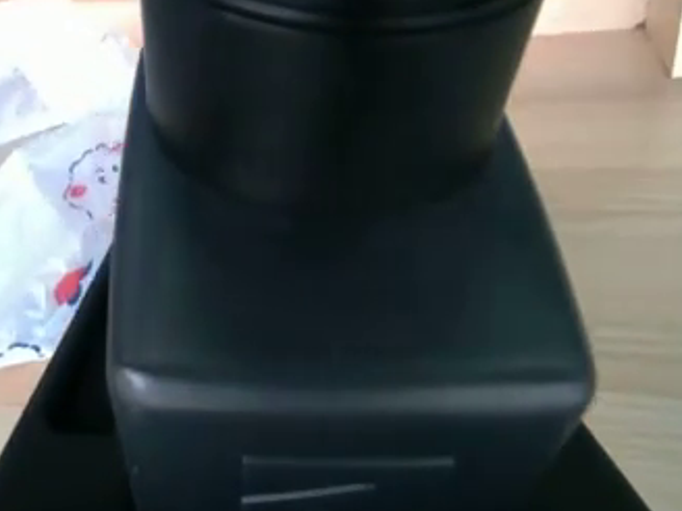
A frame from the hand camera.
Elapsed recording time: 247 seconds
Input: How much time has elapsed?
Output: 247 seconds
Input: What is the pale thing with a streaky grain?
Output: It is a flat surface that looks like light wood.
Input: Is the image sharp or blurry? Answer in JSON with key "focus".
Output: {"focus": "blurry"}
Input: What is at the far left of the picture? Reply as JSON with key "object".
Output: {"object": "crumpled white sheet or bag with cartoon prints"}
Input: the depth at the point at pixel [344, 316]?
Output: 5.6 cm
